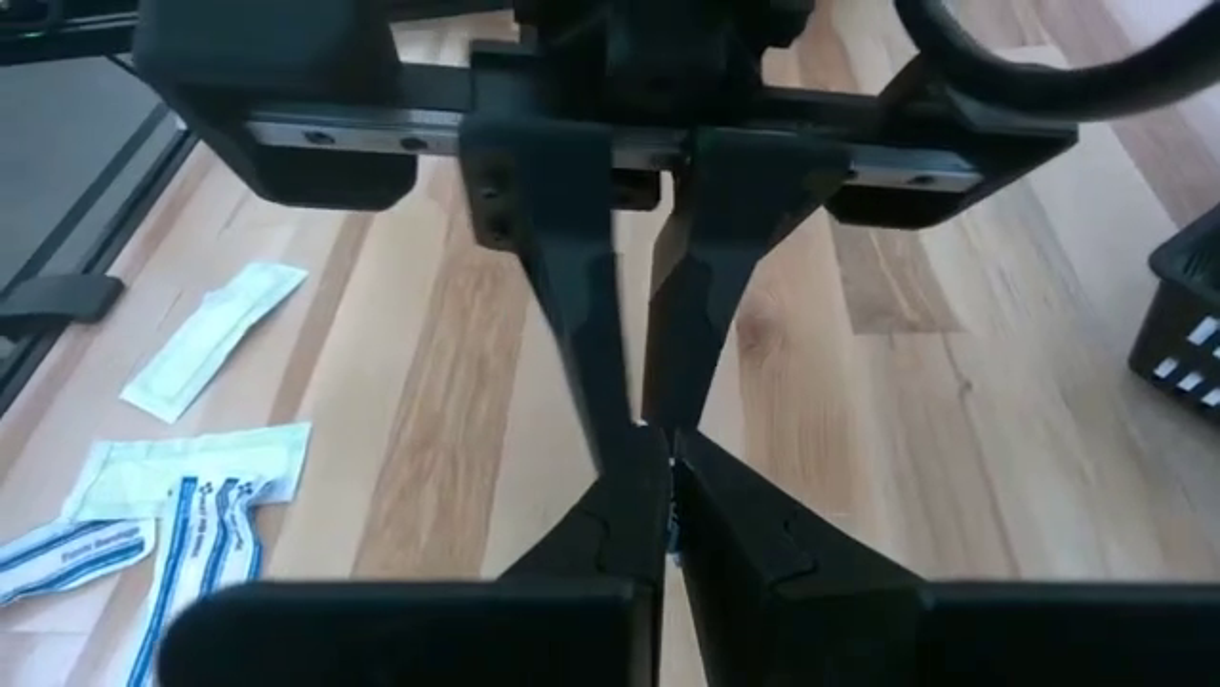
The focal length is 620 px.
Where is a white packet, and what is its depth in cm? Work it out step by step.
Pixel: (176, 374)
Opposite edges: (145, 409), (276, 263)
Apparent size = sqrt((276 - 145)^2 + (409 - 263)^2) = 196 px
Real size: about 8.3 cm
Distance from the camera = focal length * real size / apparent size = 620 * 8.3 / 196 = 26.3 cm
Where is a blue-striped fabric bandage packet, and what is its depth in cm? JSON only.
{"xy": [69, 552], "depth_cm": 21.7}
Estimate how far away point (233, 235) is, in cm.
31.4
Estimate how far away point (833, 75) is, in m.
0.328
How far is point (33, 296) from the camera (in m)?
0.293
